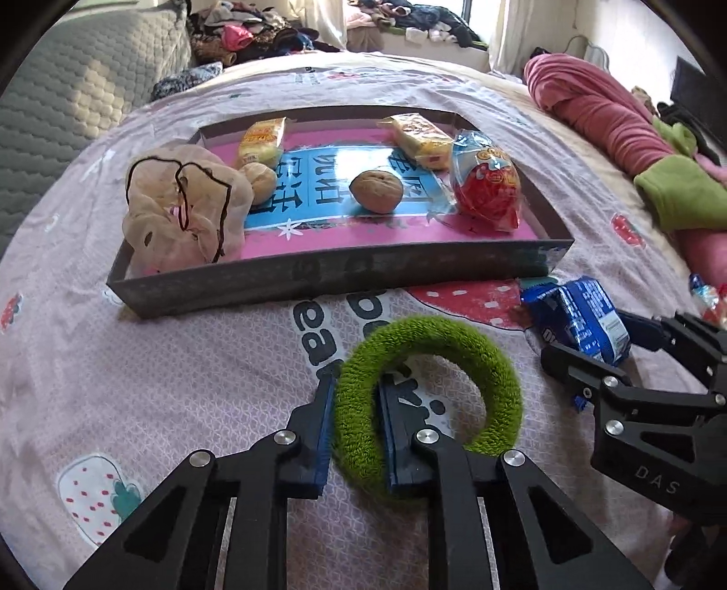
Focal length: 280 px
<question>Based on this photo, what's the distance between the surface at 341,238 and the surface at 244,297? Use inches. Reply in plain English.</question>
<answer>The surface at 341,238 and the surface at 244,297 are 2.7 inches apart.</answer>
<question>What's the z-distance of the surface at 324,278 from the camera? Use inches. Reply in plain English.</question>
<answer>From where the picture was taken, the surface at 324,278 is about 5.7 inches away.</answer>
<question>Please compare the surface at 244,297 and the surface at 475,345 and say which is nearer to the camera. Reply in plain English.</question>
<answer>In the depth comparison of the surface at 244,297 and the surface at 475,345, the closer one is the surface at 475,345.</answer>
<question>The surface at 454,464 and the surface at 122,289: distance? Use inches. Reply in plain English.</question>
<answer>A straight line from the surface at 454,464 to the surface at 122,289 would be 7.1 inches long.</answer>
<question>Determine whether the surface at 454,464 is positioned at a distance of less than 1 inch from the camera.</question>
<answer>no</answer>
<question>Guess how far the surface at 122,289 is from the lens. Use inches. Reply in plain English.</question>
<answer>The z-distance from the camera to the surface at 122,289 is 4.7 inches.</answer>
<question>dist the surface at 300,328 to the surface at 324,278? Use inches. Reply in plain English.</question>
<answer>The distance of the surface at 300,328 from the surface at 324,278 is about 1.1 inches.</answer>
